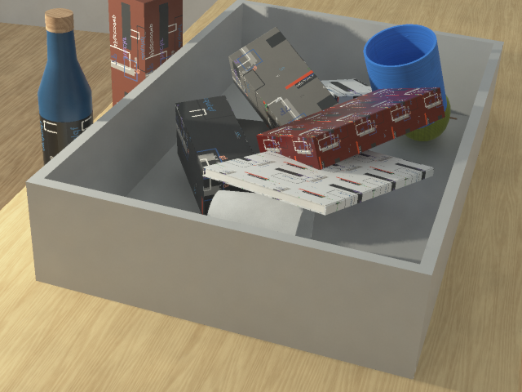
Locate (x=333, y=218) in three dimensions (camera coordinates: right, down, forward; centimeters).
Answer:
(8.7, 2.7, 106.5)

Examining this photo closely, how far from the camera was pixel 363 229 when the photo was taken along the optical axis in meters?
1.05

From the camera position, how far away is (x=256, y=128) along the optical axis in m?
1.24

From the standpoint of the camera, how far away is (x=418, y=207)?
1.09 metres

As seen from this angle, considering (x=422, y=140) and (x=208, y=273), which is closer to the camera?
(x=208, y=273)

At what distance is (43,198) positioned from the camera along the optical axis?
0.88 metres

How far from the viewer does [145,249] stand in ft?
2.85

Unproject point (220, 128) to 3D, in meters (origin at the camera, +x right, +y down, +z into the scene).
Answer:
(-0.047, -0.079, 1.050)

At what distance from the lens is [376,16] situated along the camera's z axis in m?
1.68

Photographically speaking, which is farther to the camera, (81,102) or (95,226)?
(81,102)

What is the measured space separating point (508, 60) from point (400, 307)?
84.7cm

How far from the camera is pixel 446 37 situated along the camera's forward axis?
127.6cm

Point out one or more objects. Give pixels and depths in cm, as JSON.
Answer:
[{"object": "book", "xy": [319, 184], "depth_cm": 88.0}]

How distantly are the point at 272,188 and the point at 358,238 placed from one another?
0.698ft

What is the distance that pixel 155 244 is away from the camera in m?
0.86

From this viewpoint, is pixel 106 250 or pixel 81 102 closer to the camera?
pixel 106 250

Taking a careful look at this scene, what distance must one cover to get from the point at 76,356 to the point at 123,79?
20.05 inches

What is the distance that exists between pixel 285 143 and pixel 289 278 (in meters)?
0.19
